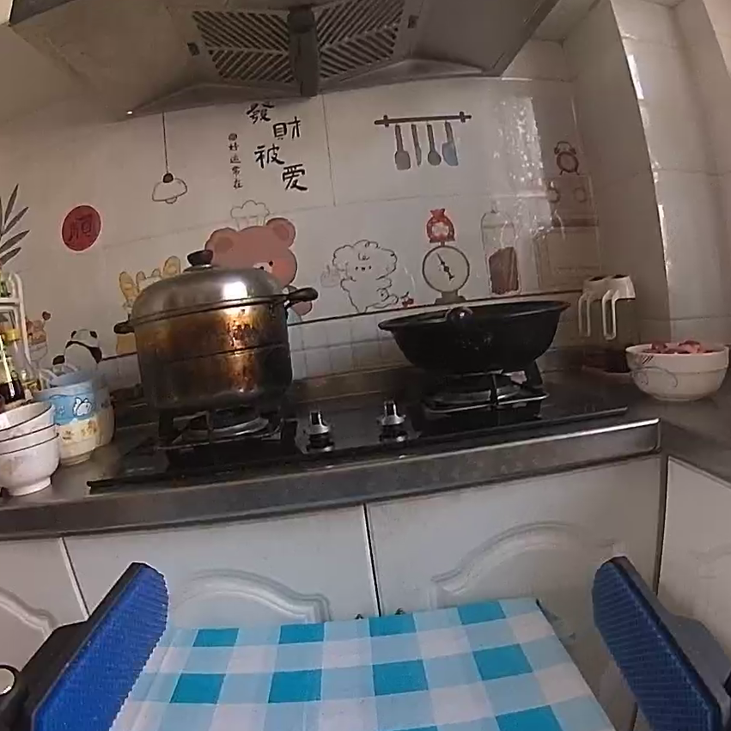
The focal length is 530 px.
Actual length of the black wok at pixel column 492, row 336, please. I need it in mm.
249 mm
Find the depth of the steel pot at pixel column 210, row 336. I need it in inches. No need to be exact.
29 in
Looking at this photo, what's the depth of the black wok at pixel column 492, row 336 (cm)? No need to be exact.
75 cm
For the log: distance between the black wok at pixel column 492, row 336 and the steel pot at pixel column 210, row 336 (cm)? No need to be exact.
41 cm
